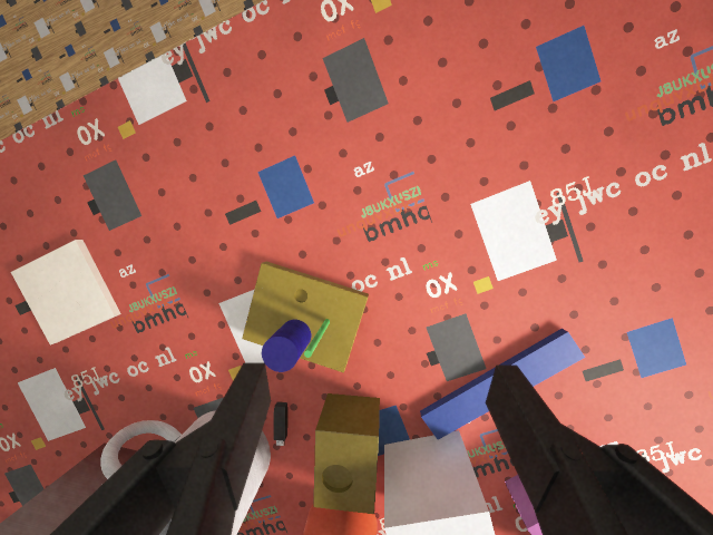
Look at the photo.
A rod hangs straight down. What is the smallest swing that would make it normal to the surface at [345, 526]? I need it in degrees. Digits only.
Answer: 90
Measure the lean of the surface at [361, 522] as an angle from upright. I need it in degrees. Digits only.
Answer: 0
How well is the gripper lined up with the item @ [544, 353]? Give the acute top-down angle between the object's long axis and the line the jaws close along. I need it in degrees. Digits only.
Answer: 36
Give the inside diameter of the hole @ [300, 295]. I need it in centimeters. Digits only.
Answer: 1.1
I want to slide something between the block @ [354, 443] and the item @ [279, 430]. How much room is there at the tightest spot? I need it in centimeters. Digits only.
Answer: 3.6
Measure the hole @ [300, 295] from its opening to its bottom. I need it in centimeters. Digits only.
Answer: 0.4
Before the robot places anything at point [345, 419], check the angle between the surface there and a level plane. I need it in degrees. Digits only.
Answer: 90
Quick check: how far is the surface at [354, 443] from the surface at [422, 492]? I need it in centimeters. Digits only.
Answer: 5.8
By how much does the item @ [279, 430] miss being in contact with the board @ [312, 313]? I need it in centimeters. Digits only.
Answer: 5.0
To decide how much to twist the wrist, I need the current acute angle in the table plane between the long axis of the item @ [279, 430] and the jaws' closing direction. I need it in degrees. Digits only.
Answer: 88
